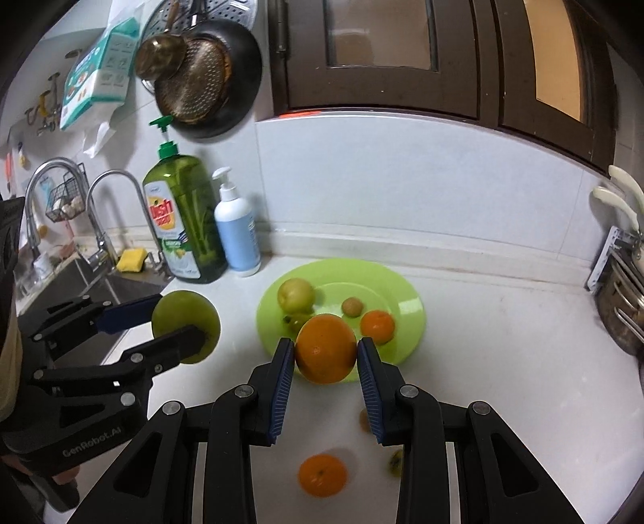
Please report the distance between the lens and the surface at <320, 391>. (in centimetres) In this image, the depth of the surface at <320, 391> is roughly 25.0 centimetres.
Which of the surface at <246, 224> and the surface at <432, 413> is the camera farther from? Looking at the surface at <246, 224> and the surface at <432, 413>, the one further back is the surface at <246, 224>.
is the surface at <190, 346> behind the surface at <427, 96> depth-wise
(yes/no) No.
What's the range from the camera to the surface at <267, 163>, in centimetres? The distance from the camera to the surface at <267, 163> is 37.9 centimetres.
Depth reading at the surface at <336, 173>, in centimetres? By my estimate, the surface at <336, 173> is 37.0 centimetres from the camera.
